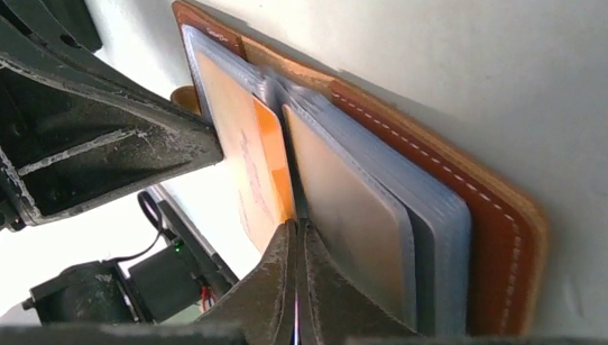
Q1. Quick one: depth of the surface at (339, 66) (inches)?
A1. Around 4.3 in

Q2. The surface at (81, 16) is how far from the camera (inches)?
A2. Around 15.2 in

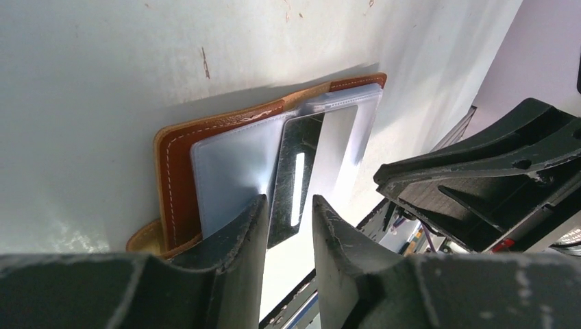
Q3. Quick one: depth of the surface at (27, 181) (inches)?
A3. Around 3.0 in

Q4. The surface at (316, 184) is how far from the camera (inches)?
A4. Around 7.1 in

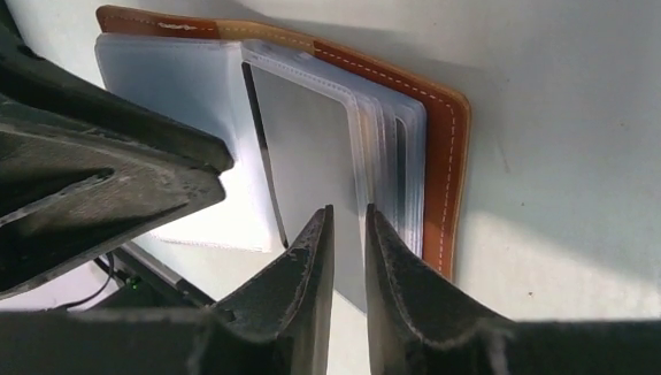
Q5. Quick one: depth of the surface at (533, 85) (inches)?
A5. Around 4.3 in

Q6. The surface at (15, 174) is how far from the camera (inches)?
A6. Around 6.3 in

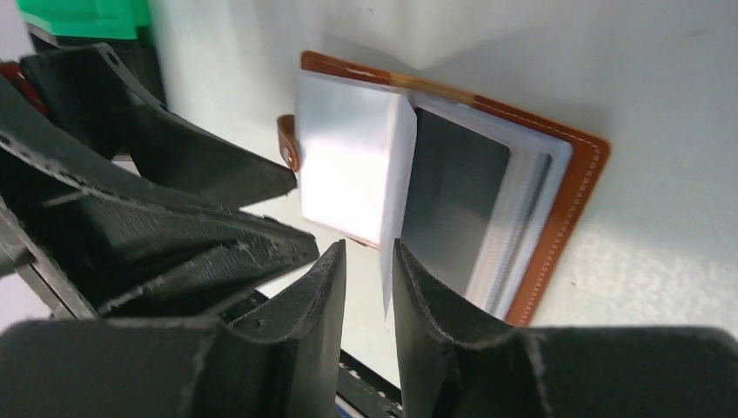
Q7. Quick one: depth of the surface at (305, 326) (inches)?
A7. Around 2.8 in

Q8. The surface at (556, 37) is how far from the camera (inches)?
A8. Around 5.2 in

